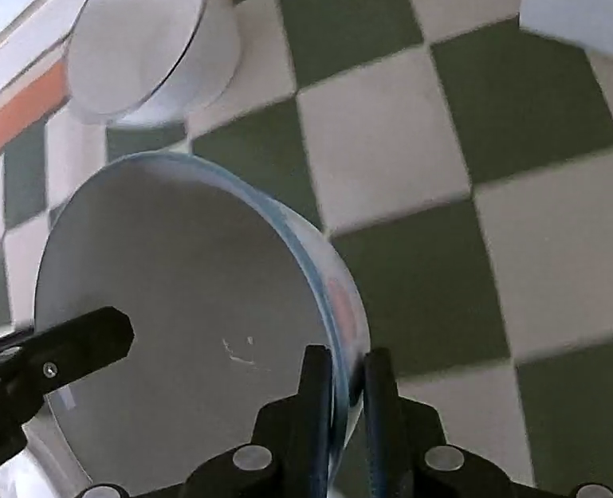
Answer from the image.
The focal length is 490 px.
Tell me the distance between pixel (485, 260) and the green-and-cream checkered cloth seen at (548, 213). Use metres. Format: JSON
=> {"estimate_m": 0.036}
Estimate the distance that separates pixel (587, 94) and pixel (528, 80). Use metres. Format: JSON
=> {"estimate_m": 0.030}
